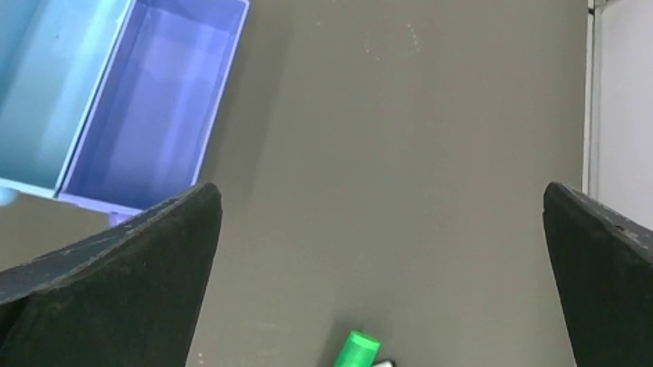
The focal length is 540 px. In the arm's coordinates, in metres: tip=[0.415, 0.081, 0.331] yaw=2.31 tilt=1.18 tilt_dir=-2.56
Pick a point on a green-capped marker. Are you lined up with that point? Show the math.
Green-capped marker: pixel (356, 357)
Going straight down, the gripper lands at: (241, 245)
Error right in the image ≈ 0.088 m
Error up in the image ≈ -0.083 m
Image right, in the arm's axes = (cos(yaw), sin(yaw)) = (cos(2.31), sin(2.31)) = (-0.674, 0.739)
Image up, in the arm's axes = (-sin(yaw), cos(yaw)) = (-0.739, -0.674)
Move = error right · image right + error up · image up = 0.088 · (-0.674, 0.739) + (-0.083) · (-0.739, -0.674) = (0.002, 0.121) m
Goal = tip + move = (0.415, 0.081) + (0.002, 0.121) = (0.417, 0.202) m
Length of the move = √(0.002² + 0.121²) = 0.121 m
Lined up (within 0.02 m)? 0.121 ≥ 0.02, so no
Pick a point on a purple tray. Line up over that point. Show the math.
Purple tray: pixel (140, 150)
Going straight down, the gripper lands at: (241, 245)
Error right in the image ≈ -0.081 m
Error up in the image ≈ 0.068 m
Image right, in the arm's axes = (cos(yaw), sin(yaw)) = (cos(2.31), sin(2.31)) = (-0.674, 0.739)
Image up, in the arm's axes = (-sin(yaw), cos(yaw)) = (-0.739, -0.674)
Move = error right · image right + error up · image up = -0.081 · (-0.674, 0.739) + 0.068 · (-0.739, -0.674) = (0.004, -0.106) m
Goal = tip + move = (0.415, 0.081) + (0.004, -0.106) = (0.419, -0.025) m
Length of the move = √(0.004² + (-0.106)²) = 0.106 m
Lined up to begin with (within 0.02 m)? 0.106 ≥ 0.02, so no
